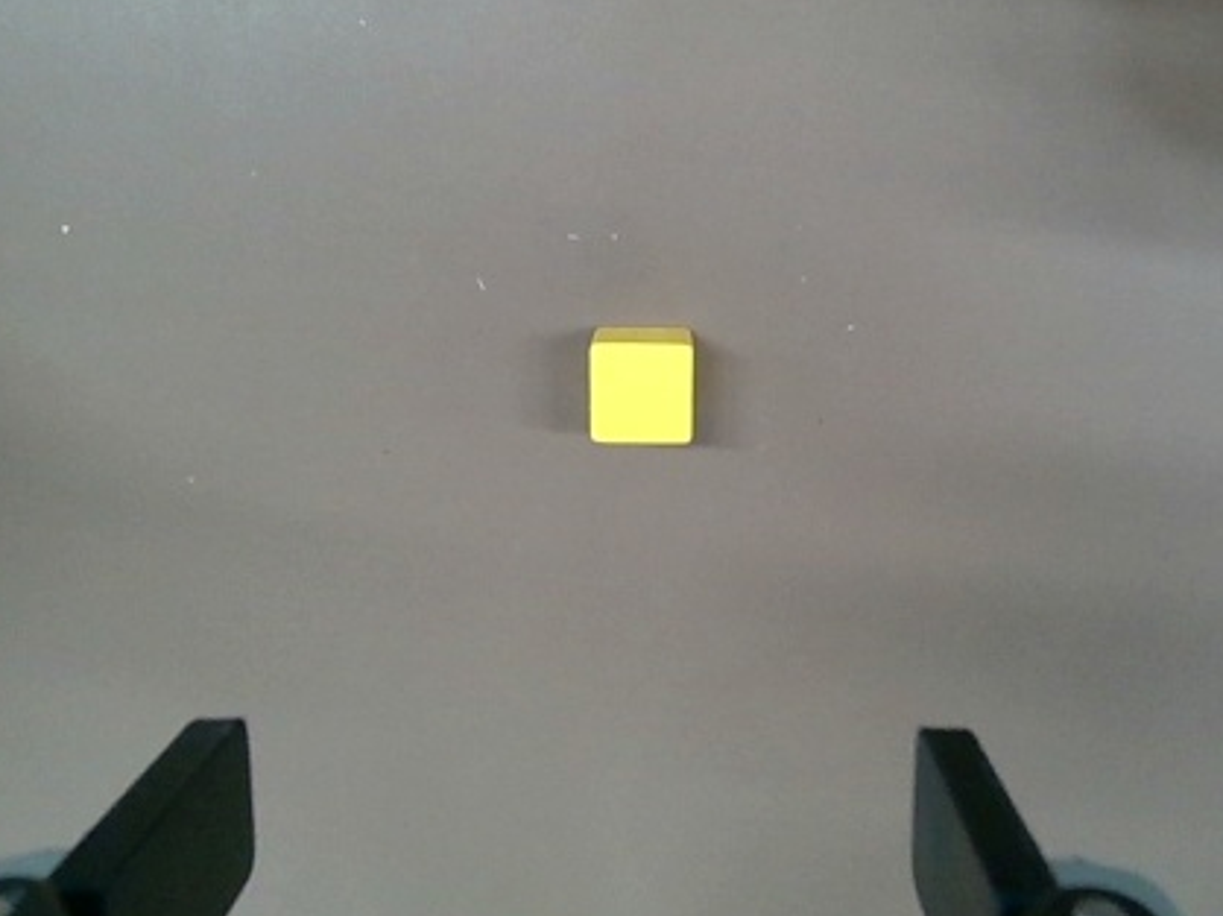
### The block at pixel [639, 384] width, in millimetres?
52 millimeters

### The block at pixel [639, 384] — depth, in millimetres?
547 millimeters

